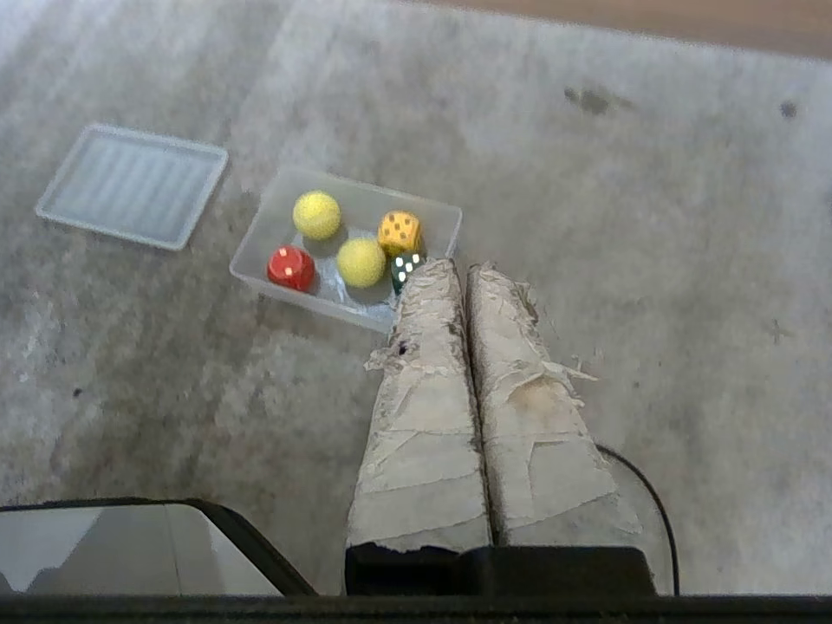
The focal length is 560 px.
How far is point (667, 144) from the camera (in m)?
0.823
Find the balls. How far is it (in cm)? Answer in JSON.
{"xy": [316, 215], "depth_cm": 77.0}
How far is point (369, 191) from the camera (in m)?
0.814
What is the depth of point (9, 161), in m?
0.939
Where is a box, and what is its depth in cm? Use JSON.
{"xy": [308, 304], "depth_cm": 76.7}
